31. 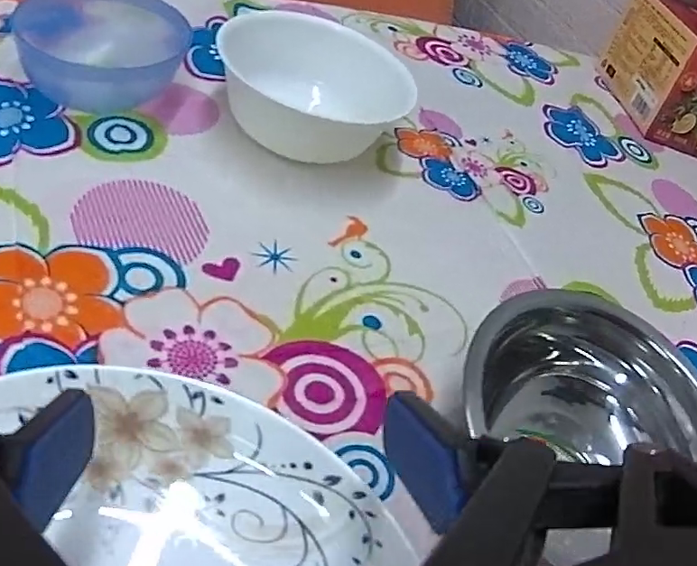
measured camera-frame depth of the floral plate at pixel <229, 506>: 19.5cm
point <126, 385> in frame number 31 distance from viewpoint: 19.2cm
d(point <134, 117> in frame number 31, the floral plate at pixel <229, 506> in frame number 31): 23.6cm
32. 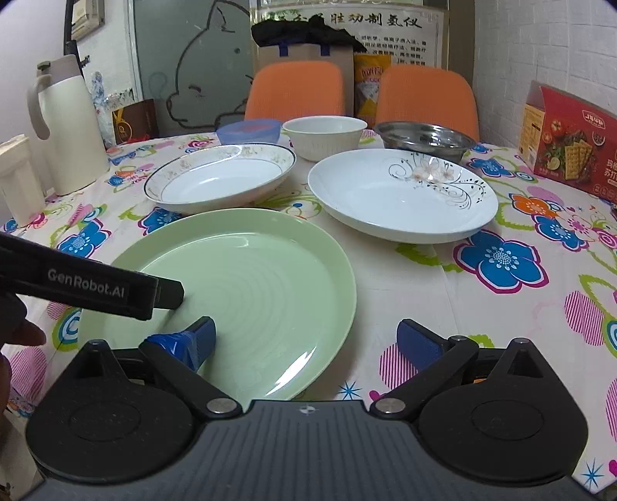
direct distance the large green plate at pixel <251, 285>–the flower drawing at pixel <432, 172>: 23.9cm
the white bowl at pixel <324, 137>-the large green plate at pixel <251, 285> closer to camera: The large green plate
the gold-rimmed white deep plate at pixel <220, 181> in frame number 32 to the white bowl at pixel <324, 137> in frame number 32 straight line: 13.7cm
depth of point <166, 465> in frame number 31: 19.5cm
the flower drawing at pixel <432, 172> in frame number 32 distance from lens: 30.1cm
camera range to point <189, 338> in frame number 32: 10.4cm
